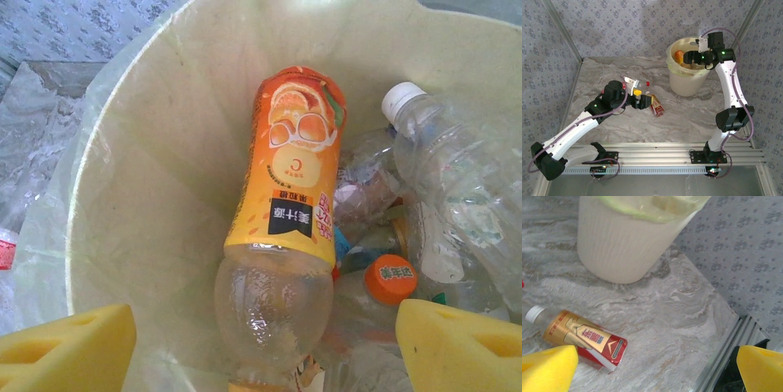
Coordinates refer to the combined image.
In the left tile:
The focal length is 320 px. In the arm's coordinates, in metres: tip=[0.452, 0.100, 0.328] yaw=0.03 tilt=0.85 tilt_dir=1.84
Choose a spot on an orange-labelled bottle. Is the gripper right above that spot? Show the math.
Orange-labelled bottle: at (290, 163)
Where the gripper would land: (301, 318)
Error right in the image ≈ -0.001 m
Error up in the image ≈ 0.080 m
Image right, in the arm's axes = (cos(yaw), sin(yaw)) = (cos(0.03), sin(0.03)) = (1.000, 0.030)
Image up, in the arm's axes = (-sin(yaw), cos(yaw)) = (-0.030, 1.000)
Move = error right × image right + error up × image up = -0.001 × (1.000, 0.030) + 0.080 × (-0.030, 1.000) = (-0.003, 0.080) m
Goal = tip + move = (0.452, 0.100) + (-0.003, 0.080) = (0.449, 0.180) m
Distance to move = √((-0.003)² + 0.080²) = 0.080 m
Lined up (within 0.02 m)? 0.080 ≥ 0.02, so no
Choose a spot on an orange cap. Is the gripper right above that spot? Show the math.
Orange cap: at (390, 278)
Where the gripper would land: (301, 318)
Error right in the image ≈ 0.049 m
Error up in the image ≈ 0.024 m
Image right, in the arm's axes = (cos(yaw), sin(yaw)) = (cos(0.03), sin(0.03)) = (1.000, 0.030)
Image up, in the arm's axes = (-sin(yaw), cos(yaw)) = (-0.030, 1.000)
Move = error right × image right + error up × image up = 0.049 × (1.000, 0.030) + 0.024 × (-0.030, 1.000) = (0.048, 0.025) m
Goal = tip + move = (0.452, 0.100) + (0.048, 0.025) = (0.500, 0.125) m
Distance to move = √(0.048² + 0.025²) = 0.054 m
Lined up (within 0.02 m)? 0.054 ≥ 0.02, so no
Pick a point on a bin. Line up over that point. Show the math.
Bin: at (122, 163)
Where the gripper would land: (301, 318)
Error right in the image ≈ -0.083 m
Error up in the image ≈ 0.077 m
Image right, in the arm's axes = (cos(yaw), sin(yaw)) = (cos(0.03), sin(0.03)) = (1.000, 0.030)
Image up, in the arm's axes = (-sin(yaw), cos(yaw)) = (-0.030, 1.000)
Move = error right × image right + error up × image up = -0.083 × (1.000, 0.030) + 0.077 × (-0.030, 1.000) = (-0.085, 0.075) m
Goal = tip + move = (0.452, 0.100) + (-0.085, 0.075) = (0.367, 0.175) m
Distance to move = √((-0.085)² + 0.075²) = 0.113 m
Lined up before the move (within 0.02 m)? 0.113 ≥ 0.02, so no
